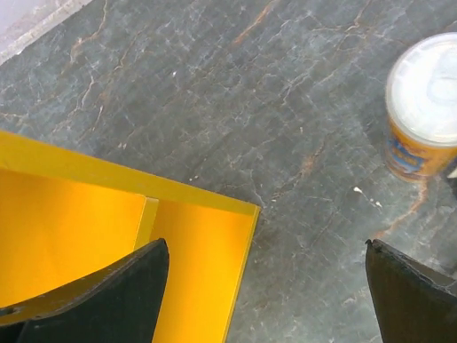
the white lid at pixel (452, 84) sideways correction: Right: 10 cm.
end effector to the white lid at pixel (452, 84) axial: 10 cm.
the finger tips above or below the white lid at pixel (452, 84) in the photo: Below.
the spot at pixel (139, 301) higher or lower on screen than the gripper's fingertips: Lower.
